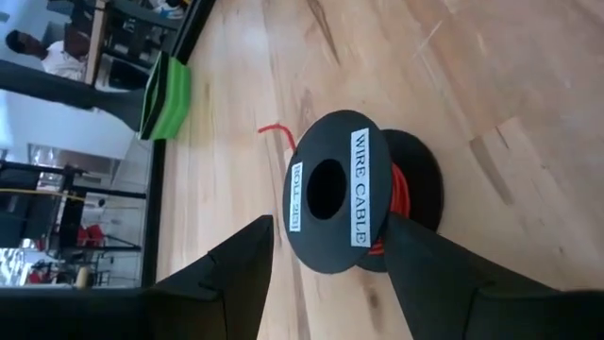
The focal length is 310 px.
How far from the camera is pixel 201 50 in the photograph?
19.40 inches

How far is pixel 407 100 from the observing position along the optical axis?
0.144m

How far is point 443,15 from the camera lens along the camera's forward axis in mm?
135

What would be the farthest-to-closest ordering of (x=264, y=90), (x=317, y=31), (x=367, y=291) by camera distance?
1. (x=264, y=90)
2. (x=317, y=31)
3. (x=367, y=291)

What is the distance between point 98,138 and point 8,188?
2446mm

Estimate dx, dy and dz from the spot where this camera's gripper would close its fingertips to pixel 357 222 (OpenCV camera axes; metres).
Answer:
(0.009, -0.001, 0.003)

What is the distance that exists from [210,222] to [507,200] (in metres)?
0.281

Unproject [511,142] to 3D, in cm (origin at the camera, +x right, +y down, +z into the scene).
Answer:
(7.2, -1.1, 10.5)

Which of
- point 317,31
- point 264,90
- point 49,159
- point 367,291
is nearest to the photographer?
point 367,291

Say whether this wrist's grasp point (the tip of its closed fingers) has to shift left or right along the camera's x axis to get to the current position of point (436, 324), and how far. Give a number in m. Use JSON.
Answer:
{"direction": "right", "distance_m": 0.021}

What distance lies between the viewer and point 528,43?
106 mm

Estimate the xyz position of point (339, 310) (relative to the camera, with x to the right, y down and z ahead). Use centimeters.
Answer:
(1.8, 7.1, 15.7)

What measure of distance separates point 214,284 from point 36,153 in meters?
5.306

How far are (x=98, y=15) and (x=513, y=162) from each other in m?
3.313

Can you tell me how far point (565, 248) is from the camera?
8.9cm

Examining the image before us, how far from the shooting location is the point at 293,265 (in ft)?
0.638

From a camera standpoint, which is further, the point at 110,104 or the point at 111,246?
the point at 111,246

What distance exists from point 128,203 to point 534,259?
10.801ft

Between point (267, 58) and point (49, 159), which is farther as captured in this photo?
point (49, 159)

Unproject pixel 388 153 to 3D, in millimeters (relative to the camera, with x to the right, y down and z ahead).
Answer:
(29, -7, 108)

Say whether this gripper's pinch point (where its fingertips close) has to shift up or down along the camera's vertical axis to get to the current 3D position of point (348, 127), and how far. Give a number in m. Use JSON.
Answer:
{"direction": "up", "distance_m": 0.038}

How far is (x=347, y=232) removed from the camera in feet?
0.377

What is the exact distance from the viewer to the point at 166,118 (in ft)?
1.654

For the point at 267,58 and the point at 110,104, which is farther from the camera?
the point at 110,104

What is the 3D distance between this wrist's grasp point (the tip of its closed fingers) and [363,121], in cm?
4.2

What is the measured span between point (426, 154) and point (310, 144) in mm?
52

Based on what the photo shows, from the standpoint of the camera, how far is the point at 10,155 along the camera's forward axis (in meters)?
3.862
